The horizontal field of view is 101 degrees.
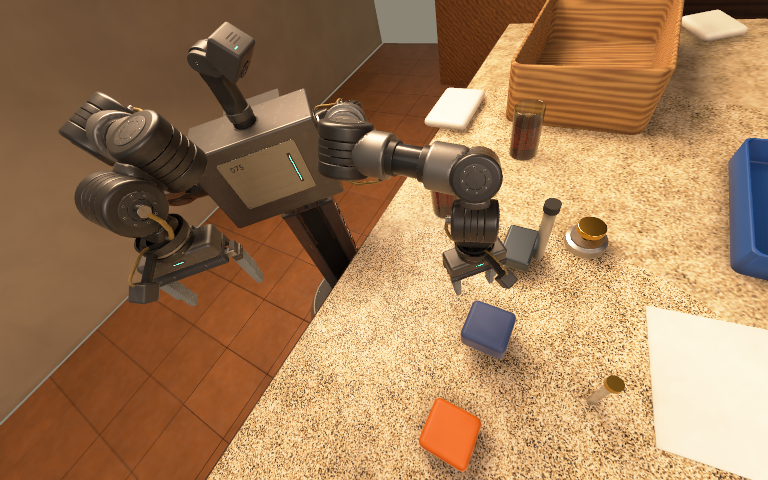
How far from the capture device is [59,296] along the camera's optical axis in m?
2.094

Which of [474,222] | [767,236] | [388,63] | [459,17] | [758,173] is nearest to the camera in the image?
[474,222]

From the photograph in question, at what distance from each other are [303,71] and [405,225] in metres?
2.949

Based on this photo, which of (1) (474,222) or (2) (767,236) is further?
(2) (767,236)

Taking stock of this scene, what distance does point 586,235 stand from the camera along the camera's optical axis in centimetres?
81.1

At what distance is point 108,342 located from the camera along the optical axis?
2219mm

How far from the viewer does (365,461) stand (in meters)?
0.682

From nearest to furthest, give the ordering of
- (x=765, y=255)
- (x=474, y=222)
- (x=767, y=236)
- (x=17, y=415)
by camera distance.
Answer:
1. (x=474, y=222)
2. (x=765, y=255)
3. (x=767, y=236)
4. (x=17, y=415)

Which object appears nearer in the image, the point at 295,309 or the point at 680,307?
the point at 680,307

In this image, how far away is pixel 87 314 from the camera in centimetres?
225.6

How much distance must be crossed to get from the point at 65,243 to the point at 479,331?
2.621m

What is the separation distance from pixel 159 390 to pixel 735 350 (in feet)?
8.263

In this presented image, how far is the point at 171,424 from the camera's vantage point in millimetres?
1783

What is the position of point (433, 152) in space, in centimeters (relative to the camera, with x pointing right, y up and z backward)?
(7.5, 13.2, -48.2)

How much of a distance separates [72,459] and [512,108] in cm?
286.2

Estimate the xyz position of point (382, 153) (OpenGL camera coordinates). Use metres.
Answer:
(-0.002, 0.138, -0.510)

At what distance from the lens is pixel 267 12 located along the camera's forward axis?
2.785 metres

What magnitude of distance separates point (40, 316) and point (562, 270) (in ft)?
9.658

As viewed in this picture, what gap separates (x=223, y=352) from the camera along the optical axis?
78.20 inches

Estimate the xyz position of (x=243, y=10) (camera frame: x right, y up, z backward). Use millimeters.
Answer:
(-1142, 1866, -2603)

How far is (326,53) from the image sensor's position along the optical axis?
11.477ft

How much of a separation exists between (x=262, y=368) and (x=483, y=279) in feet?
5.041

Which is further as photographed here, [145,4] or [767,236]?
[145,4]
